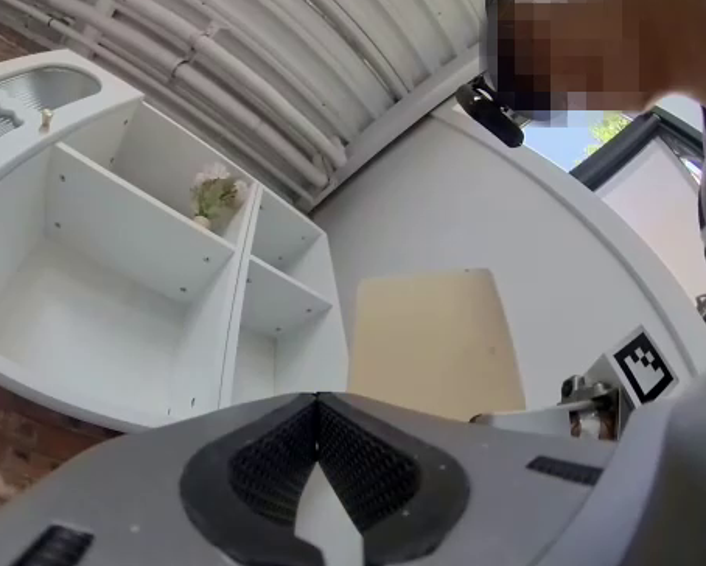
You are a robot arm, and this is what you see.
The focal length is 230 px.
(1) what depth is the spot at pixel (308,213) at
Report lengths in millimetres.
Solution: 1764 millimetres
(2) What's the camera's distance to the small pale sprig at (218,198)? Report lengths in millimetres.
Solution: 504 millimetres
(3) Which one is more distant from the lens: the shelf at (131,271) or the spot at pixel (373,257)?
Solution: the spot at pixel (373,257)
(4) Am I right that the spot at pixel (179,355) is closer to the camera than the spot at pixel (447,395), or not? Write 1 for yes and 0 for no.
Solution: 0
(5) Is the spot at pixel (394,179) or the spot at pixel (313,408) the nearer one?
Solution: the spot at pixel (313,408)
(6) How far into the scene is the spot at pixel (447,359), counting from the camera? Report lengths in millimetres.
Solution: 212 millimetres
